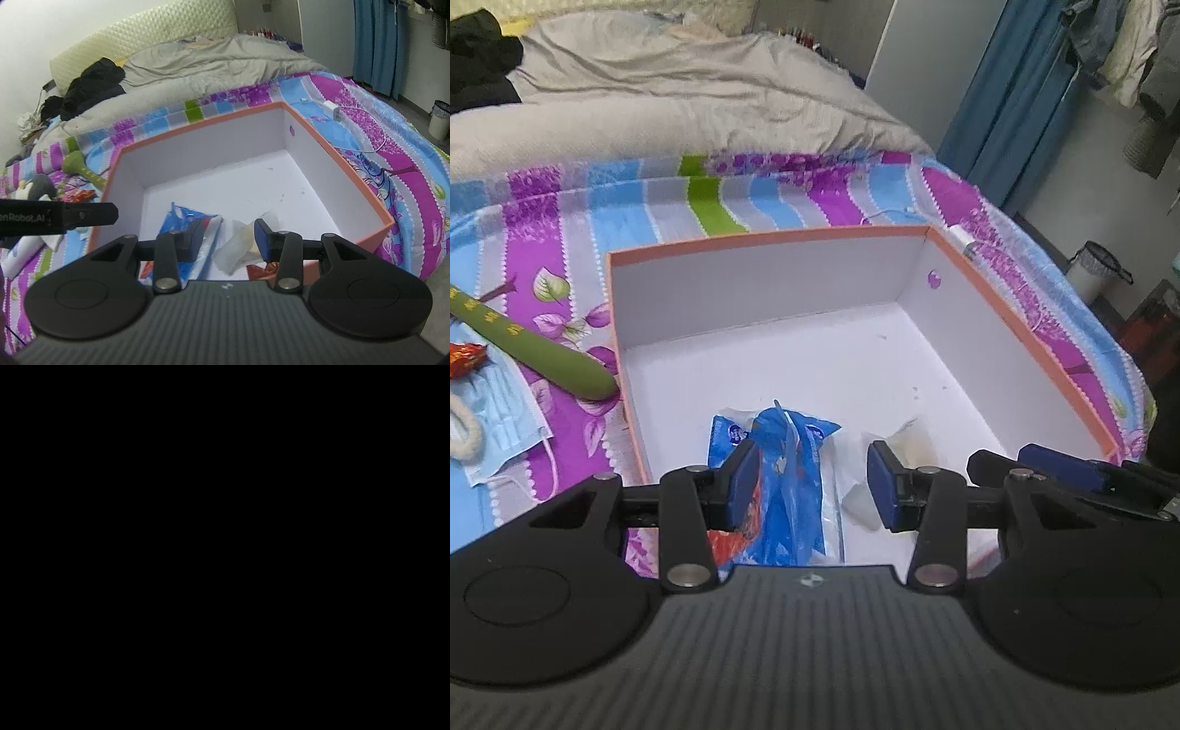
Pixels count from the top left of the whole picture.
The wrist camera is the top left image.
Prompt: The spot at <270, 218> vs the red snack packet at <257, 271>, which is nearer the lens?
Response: The red snack packet at <257, 271>

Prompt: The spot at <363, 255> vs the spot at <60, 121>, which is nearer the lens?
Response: The spot at <363, 255>

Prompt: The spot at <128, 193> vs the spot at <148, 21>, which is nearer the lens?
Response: The spot at <128, 193>

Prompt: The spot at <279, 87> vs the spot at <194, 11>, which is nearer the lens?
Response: The spot at <279, 87>

